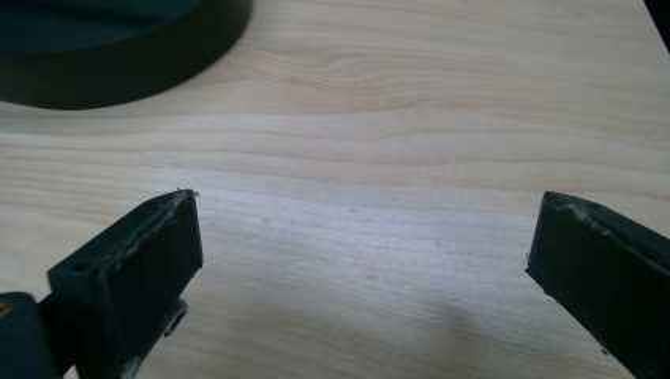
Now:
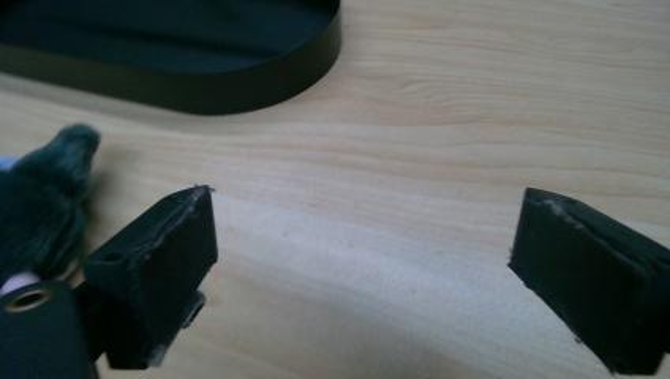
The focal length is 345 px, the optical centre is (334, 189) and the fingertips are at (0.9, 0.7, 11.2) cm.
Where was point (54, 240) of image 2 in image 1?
out of view
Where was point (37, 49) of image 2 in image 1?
out of view
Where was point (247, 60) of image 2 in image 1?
[128, 30]
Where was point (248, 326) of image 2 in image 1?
out of view
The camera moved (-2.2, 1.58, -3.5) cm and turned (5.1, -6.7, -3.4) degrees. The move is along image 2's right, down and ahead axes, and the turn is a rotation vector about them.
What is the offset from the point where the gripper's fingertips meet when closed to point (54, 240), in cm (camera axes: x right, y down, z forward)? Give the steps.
Same point in image 1: out of view, so can't triangulate
Depth by eye ≈ 13.1 cm
Right of the camera ≈ -10.8 cm
Down from the camera ≈ 2.0 cm
Offset = (right, down, depth) - fingertips = (-10.8, 2.0, 13.1) - (0.9, 0.7, 11.2) = (-11.7, 1.3, 1.9) cm
Between the fingers? no
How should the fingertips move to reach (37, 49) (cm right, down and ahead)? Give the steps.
Same point in image 1: out of view, so can't triangulate
Depth by eye ≈ 20.1 cm
Right of the camera ≈ -17.5 cm
Down from the camera ≈ -8.2 cm
Offset = (right, down, depth) - fingertips = (-17.5, -8.2, 20.1) - (0.9, 0.7, 11.2) = (-18.4, -8.9, 8.9) cm
Between the fingers? no
